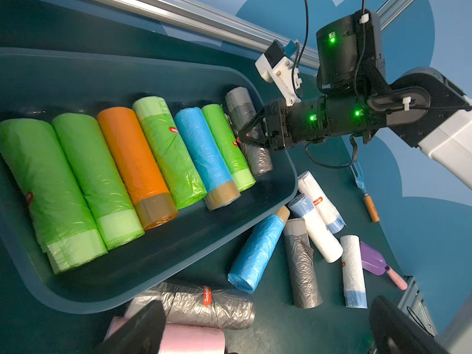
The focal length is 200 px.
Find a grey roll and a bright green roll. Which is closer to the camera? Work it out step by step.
Grey roll: at (298, 250), depth ~ 37.0 cm
Bright green roll: at (213, 113), depth ~ 33.1 cm
Compare the depths: 33.1 < 37.0
Answer: bright green roll
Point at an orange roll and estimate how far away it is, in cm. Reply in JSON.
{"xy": [126, 141], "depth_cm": 24.7}
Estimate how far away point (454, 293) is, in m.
0.591
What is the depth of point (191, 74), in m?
0.318
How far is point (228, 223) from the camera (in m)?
0.321
